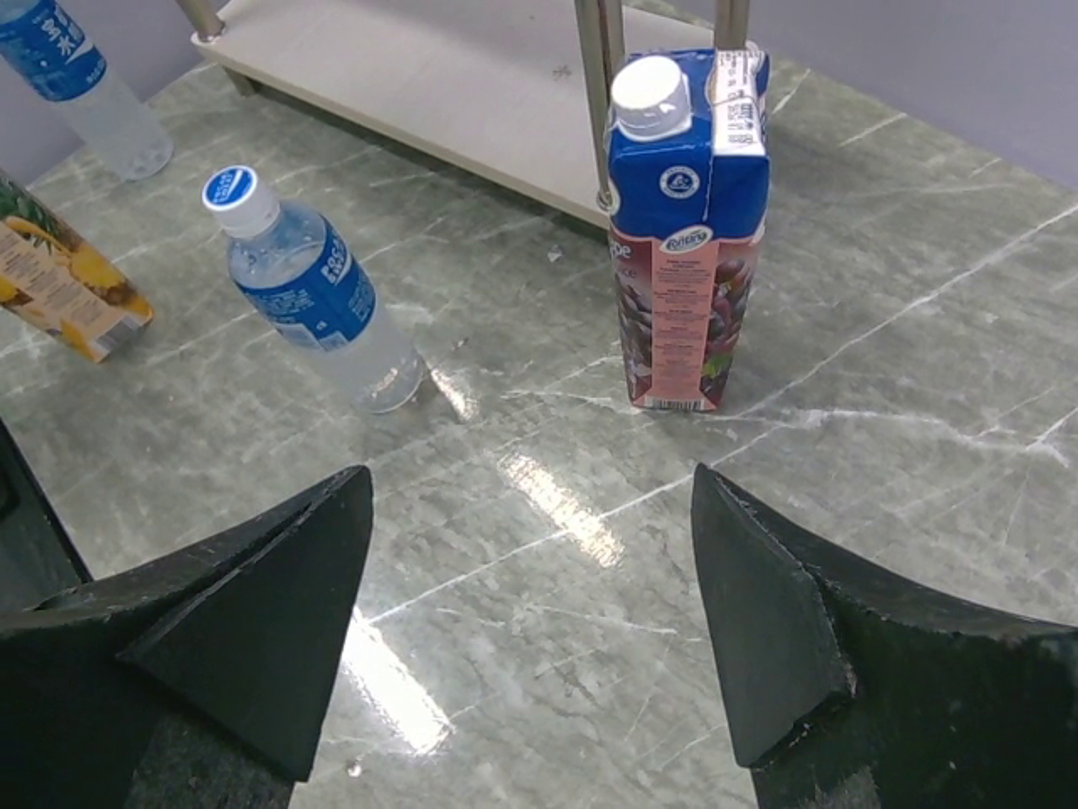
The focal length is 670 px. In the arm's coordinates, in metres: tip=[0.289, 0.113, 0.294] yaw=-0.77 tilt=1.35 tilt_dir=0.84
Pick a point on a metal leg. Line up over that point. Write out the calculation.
Metal leg: pixel (600, 26)
Going straight down, the gripper lands at: (620, 642)
Offset right in the image: about 0.017 m (measured in the arm's xy plane; from this camera angle, the point appears left of the landing spot)
Offset up in the image: about 0.278 m
Image right, in the arm's axes = (cos(yaw), sin(yaw)) = (cos(-0.77), sin(-0.77)) = (0.718, -0.696)
Image up, in the arm's axes = (-sin(yaw), cos(yaw)) = (0.696, 0.718)
Move = offset right * image right + offset up * image up = 0.017 * (0.718, -0.696) + 0.278 * (0.696, 0.718) = (0.206, 0.188) m
Target = tip + move = (0.289, 0.113) + (0.206, 0.188) = (0.495, 0.301) m
Distance to move = sqrt(0.206^2 + 0.188^2) = 0.279 m
Lined up before the move (within 0.02 m)? 0.279 >= 0.02, so no
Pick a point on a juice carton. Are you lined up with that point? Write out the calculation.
Juice carton: pixel (691, 167)
Going straight down, the gripper lands at: (620, 642)
Offset right in the image: about 0.052 m
Offset up in the image: about 0.153 m
Image right, in the arm's axes = (cos(yaw), sin(yaw)) = (cos(-0.77), sin(-0.77)) = (0.718, -0.696)
Image up, in the arm's axes = (-sin(yaw), cos(yaw)) = (0.696, 0.718)
Move = offset right * image right + offset up * image up = 0.052 * (0.718, -0.696) + 0.153 * (0.696, 0.718) = (0.144, 0.074) m
Target = tip + move = (0.289, 0.113) + (0.144, 0.074) = (0.433, 0.187) m
Distance to move = sqrt(0.144^2 + 0.074^2) = 0.162 m
Lined up (within 0.02 m)? 0.162 >= 0.02, so no
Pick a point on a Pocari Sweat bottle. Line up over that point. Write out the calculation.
Pocari Sweat bottle: pixel (293, 265)
Going straight down, the gripper lands at: (620, 642)
Offset right in the image: about -0.154 m
Offset up in the image: about 0.171 m
Image right, in the arm's axes = (cos(yaw), sin(yaw)) = (cos(-0.77), sin(-0.77)) = (0.718, -0.696)
Image up, in the arm's axes = (-sin(yaw), cos(yaw)) = (0.696, 0.718)
Move = offset right * image right + offset up * image up = -0.154 * (0.718, -0.696) + 0.171 * (0.696, 0.718) = (0.008, 0.230) m
Target = tip + move = (0.289, 0.113) + (0.008, 0.230) = (0.297, 0.343) m
Distance to move = sqrt(0.008^2 + 0.230^2) = 0.230 m
Lined up before the move (within 0.02 m)? 0.230 >= 0.02, so no
